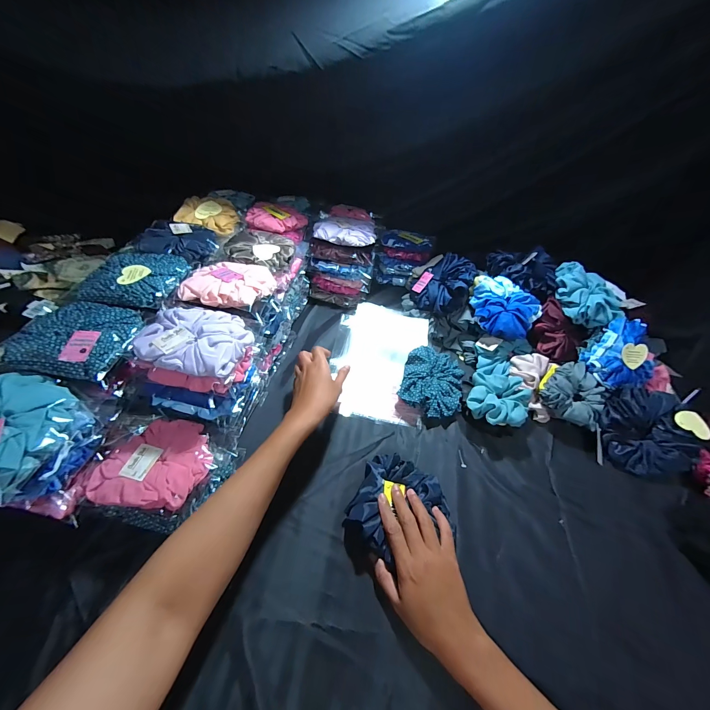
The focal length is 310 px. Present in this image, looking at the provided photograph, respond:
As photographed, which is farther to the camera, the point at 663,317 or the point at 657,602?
the point at 663,317

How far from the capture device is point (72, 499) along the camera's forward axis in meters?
0.346

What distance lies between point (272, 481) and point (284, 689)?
7.51 inches

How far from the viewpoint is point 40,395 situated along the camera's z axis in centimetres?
32.8

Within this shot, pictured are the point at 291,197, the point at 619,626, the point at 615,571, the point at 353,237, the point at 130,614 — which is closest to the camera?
the point at 130,614

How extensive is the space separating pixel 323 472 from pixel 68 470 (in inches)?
11.49

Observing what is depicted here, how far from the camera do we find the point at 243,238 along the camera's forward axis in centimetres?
55.8

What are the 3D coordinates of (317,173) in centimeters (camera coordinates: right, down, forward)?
(-10.5, -51.2, 86.4)

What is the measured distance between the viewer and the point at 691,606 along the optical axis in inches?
14.42

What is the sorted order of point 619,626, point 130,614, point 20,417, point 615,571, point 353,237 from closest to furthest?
point 130,614 < point 20,417 < point 619,626 < point 615,571 < point 353,237

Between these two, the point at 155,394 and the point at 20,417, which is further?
the point at 155,394

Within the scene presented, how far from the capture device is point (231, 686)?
0.979 feet

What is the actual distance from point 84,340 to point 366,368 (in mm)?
407

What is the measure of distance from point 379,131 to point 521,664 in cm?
93.1

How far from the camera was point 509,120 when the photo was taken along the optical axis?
604mm

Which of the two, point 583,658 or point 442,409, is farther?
point 442,409

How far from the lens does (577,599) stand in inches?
14.52

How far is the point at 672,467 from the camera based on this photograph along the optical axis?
1.532ft

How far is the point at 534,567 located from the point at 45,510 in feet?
1.863

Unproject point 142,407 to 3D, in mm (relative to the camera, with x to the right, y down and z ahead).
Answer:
(-308, 75, 442)

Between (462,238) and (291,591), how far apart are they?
821mm

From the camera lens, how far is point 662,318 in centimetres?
64.2

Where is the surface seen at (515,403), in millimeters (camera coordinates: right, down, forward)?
(253, 76, 481)
